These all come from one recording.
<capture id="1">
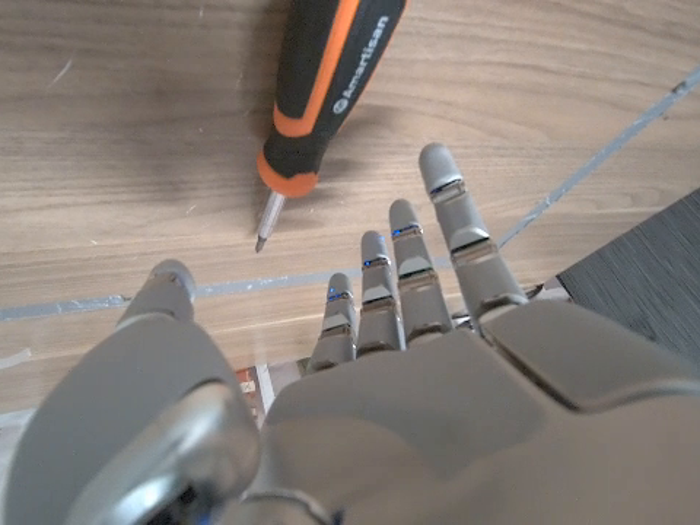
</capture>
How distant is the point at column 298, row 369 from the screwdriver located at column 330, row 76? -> around 19.0 in
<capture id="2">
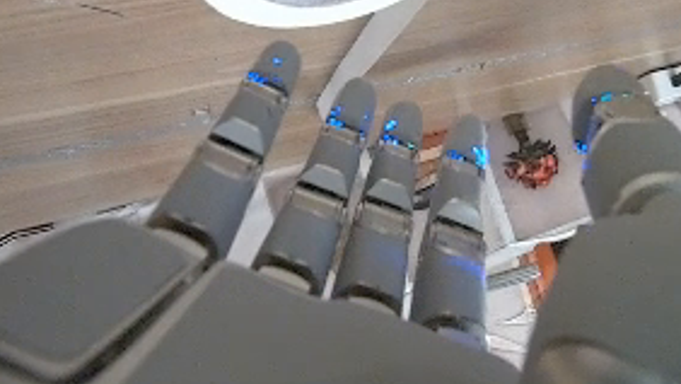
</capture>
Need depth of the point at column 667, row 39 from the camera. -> around 24.1 in
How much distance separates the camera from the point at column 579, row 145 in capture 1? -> around 11.1 in
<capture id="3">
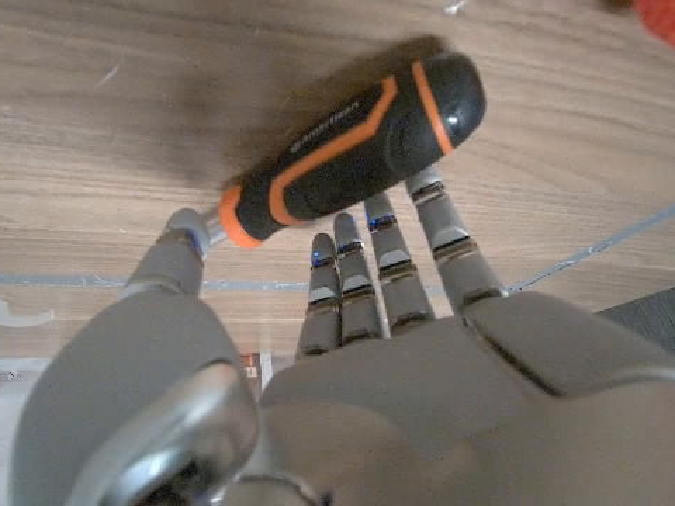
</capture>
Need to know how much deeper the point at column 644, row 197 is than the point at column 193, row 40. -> around 5.5 in
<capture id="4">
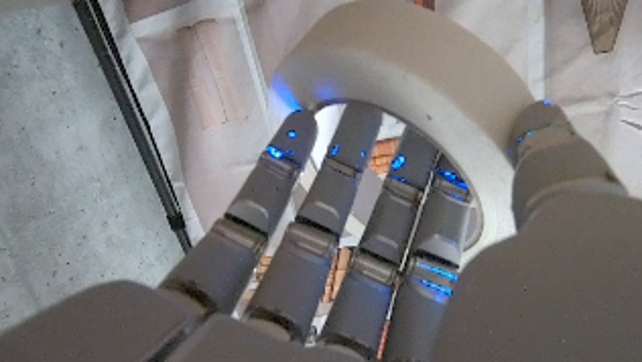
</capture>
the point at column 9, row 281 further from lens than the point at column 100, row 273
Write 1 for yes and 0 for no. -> 0
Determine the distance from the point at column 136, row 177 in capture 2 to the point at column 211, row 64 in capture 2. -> around 10.3 in
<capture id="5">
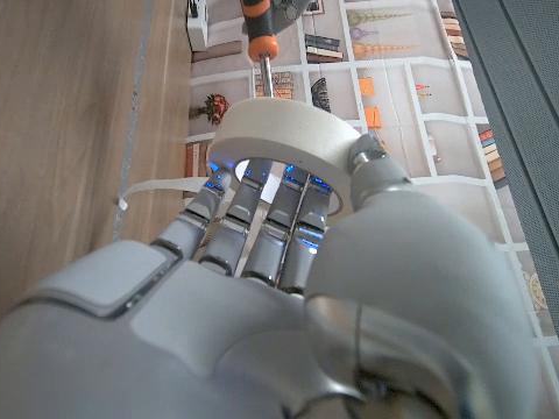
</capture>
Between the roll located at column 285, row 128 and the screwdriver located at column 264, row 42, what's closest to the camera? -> the roll
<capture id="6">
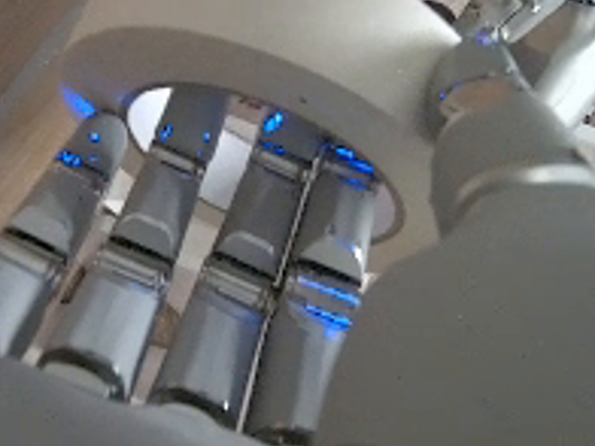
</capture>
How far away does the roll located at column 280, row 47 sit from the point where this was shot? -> around 5.0 in
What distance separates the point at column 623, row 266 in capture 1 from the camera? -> around 63.2 in
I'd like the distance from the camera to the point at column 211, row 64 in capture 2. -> around 13.4 in
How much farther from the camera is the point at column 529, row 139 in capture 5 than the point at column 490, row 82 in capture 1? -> 45.6 in
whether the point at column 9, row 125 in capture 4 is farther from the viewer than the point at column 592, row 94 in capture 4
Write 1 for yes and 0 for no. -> 1
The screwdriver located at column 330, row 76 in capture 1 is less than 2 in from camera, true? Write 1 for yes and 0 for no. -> 0
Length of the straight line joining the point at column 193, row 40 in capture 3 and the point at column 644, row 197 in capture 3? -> around 11.5 in
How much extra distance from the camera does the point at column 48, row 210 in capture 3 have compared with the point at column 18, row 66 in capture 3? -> around 2.3 in
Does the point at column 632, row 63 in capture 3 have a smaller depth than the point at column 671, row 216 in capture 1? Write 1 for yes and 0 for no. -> 1
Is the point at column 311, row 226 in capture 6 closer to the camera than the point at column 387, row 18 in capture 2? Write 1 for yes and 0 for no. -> 1
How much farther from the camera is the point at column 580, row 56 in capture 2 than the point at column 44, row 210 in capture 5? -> 14.2 in
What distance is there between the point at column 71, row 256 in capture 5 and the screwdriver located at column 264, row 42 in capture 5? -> around 10.8 in
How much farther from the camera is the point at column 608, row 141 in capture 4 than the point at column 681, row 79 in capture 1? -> 12.5 in
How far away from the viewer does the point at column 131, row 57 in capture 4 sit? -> around 28.1 in
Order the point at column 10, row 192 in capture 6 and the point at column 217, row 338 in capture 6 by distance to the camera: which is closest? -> the point at column 217, row 338 in capture 6
